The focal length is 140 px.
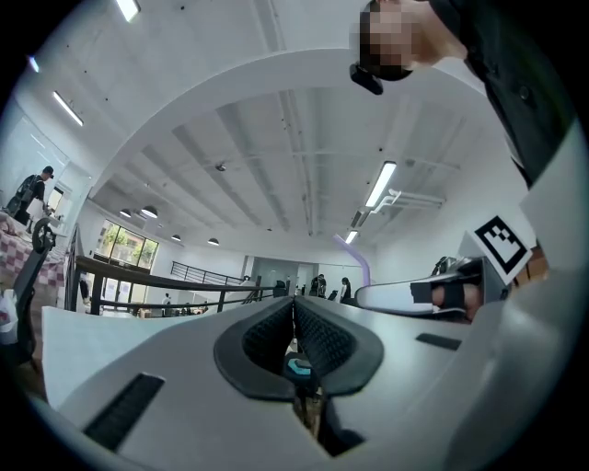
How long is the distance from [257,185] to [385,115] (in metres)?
2.998

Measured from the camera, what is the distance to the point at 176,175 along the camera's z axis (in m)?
3.284

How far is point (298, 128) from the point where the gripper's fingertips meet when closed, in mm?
2357

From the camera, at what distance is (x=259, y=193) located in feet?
13.238

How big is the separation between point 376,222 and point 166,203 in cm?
786.6

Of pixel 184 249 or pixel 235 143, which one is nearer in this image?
pixel 235 143

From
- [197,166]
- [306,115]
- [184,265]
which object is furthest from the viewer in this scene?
[184,265]

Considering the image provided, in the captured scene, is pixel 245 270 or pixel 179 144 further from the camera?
pixel 245 270

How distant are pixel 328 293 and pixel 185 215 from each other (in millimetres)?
7130

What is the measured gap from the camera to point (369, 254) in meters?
5.291

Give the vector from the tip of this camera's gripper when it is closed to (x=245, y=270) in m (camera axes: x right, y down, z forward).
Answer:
(-2.268, 1.810, 6.075)

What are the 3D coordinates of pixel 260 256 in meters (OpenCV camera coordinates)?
(-1.449, 1.110, 6.042)

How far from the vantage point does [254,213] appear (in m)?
5.357

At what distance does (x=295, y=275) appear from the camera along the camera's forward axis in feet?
20.156

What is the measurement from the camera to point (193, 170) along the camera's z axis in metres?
3.149

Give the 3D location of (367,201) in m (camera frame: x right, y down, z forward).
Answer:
(1.427, -0.586, 2.440)

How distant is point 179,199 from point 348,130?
5839 mm

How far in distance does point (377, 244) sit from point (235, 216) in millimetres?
6058

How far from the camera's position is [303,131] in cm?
188.4

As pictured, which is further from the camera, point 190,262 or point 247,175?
point 190,262

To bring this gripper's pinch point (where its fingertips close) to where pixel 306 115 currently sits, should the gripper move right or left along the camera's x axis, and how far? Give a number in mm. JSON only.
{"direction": "right", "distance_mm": 175}

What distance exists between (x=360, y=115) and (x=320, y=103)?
0.597 meters

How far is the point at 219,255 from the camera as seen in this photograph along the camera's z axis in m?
6.167

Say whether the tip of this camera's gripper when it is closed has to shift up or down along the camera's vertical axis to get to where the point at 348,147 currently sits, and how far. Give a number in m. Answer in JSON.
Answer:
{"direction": "up", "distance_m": 1.504}

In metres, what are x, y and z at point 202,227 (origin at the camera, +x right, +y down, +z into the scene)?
(-4.768, -0.198, 6.558)

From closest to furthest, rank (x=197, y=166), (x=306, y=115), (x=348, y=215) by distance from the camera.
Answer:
(x=306, y=115) < (x=197, y=166) < (x=348, y=215)

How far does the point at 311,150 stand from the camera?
86.24 inches
